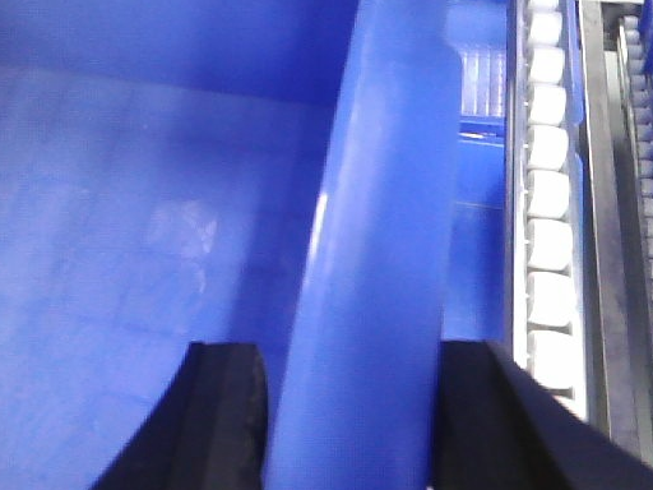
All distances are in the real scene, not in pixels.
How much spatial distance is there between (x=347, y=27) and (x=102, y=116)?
0.431ft

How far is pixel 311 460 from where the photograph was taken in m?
0.090

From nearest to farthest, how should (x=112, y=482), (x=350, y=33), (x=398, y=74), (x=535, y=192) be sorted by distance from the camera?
(x=112, y=482) < (x=398, y=74) < (x=350, y=33) < (x=535, y=192)

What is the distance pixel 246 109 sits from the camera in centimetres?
30.5

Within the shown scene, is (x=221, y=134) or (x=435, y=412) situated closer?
(x=435, y=412)

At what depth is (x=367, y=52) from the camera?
12.0cm

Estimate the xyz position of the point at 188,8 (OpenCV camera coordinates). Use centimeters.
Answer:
(-5.6, -9.5, 25.1)

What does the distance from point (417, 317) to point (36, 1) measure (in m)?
0.248

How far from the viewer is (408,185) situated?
0.359 ft

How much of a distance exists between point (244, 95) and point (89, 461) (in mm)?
174

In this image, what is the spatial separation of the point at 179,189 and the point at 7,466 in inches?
5.16

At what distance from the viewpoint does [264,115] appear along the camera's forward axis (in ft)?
1.000

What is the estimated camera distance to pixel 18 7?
0.900ft

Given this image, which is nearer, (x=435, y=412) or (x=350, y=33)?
(x=435, y=412)

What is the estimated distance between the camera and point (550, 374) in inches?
14.01

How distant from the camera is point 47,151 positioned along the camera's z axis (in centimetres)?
30.2

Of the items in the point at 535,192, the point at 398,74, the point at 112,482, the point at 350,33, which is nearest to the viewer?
the point at 112,482

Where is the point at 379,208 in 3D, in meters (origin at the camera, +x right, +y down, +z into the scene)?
(0.009, -0.006, 0.107)

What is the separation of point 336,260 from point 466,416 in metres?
0.031

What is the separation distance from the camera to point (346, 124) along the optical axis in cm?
11.5

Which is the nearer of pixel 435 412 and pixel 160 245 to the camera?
pixel 435 412

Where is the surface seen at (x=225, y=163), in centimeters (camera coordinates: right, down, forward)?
(-4.8, -3.8, 29.7)

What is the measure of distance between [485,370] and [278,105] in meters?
0.229
